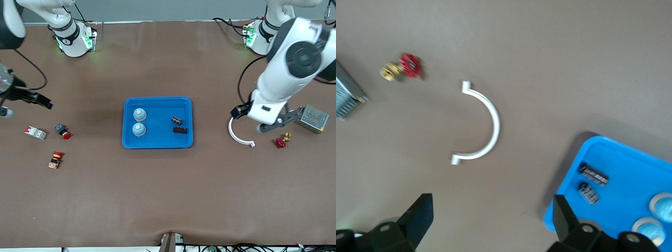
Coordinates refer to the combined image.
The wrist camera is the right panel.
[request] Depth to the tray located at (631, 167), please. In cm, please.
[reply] 47.0
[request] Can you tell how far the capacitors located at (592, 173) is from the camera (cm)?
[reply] 45.3
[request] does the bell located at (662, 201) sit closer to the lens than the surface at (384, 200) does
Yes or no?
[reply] Yes.
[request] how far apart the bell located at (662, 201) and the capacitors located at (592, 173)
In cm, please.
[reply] 17.9
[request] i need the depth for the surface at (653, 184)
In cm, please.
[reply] 47.6
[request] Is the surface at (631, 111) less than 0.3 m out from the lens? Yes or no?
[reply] No.
